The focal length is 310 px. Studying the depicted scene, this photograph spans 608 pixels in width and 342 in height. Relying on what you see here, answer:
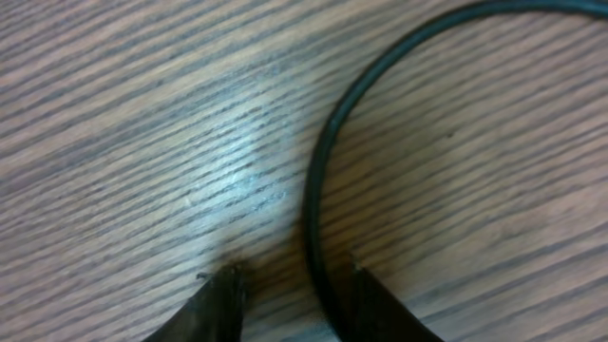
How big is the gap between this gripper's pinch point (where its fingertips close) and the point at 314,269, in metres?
0.006

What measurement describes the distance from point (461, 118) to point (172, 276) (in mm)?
105

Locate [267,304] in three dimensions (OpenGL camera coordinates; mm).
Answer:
(-11, -44, -99)

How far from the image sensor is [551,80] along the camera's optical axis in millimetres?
94

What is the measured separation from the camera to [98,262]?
0.329 feet

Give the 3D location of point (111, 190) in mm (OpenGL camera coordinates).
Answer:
(-61, -7, -99)

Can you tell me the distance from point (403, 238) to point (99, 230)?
0.10 meters

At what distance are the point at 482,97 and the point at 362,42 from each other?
0.134 feet

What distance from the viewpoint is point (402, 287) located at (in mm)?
98

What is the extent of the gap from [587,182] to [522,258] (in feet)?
0.10

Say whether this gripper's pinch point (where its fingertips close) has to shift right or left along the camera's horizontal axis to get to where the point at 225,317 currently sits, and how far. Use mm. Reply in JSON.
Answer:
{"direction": "left", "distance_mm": 17}

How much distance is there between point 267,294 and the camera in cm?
9.9

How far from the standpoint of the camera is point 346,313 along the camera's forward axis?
0.324 ft

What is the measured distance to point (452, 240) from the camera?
9.7cm

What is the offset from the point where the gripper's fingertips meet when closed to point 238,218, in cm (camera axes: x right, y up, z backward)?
(-2.0, 1.9, -0.4)

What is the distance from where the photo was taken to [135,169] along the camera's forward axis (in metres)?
0.10

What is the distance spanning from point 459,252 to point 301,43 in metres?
0.08

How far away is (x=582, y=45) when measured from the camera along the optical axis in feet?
0.31

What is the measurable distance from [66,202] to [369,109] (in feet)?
0.34

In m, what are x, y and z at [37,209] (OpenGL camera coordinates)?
(-0.086, -0.013, -0.100)

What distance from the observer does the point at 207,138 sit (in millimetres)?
98
